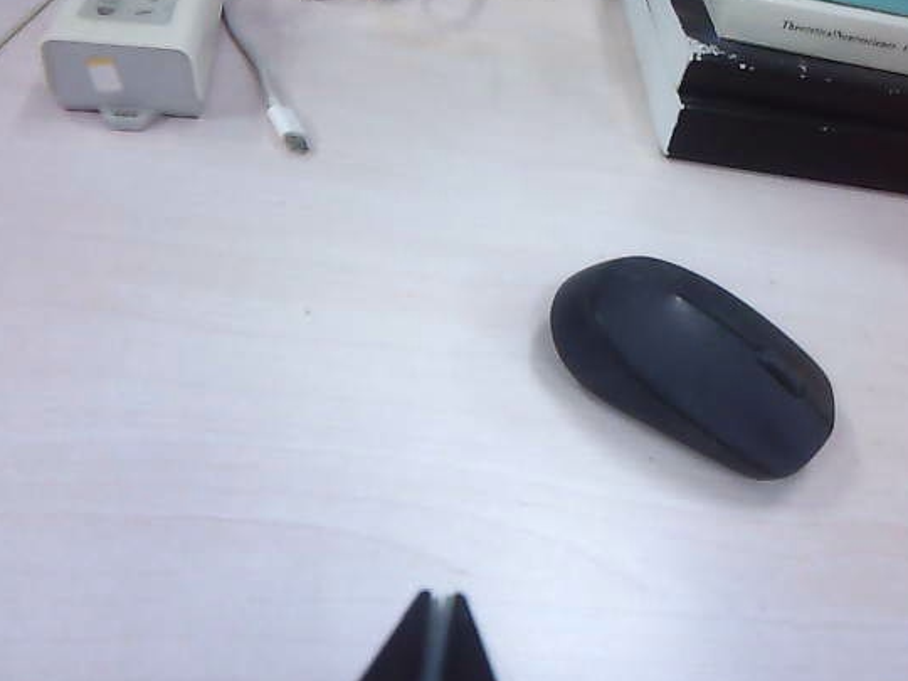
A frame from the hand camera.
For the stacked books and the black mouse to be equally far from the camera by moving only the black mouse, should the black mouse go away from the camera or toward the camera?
away from the camera

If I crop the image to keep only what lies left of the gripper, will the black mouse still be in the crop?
no

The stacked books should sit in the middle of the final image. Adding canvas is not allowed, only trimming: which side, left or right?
left

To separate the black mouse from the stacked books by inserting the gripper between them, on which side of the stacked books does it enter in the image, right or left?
left

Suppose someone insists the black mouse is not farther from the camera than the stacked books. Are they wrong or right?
right

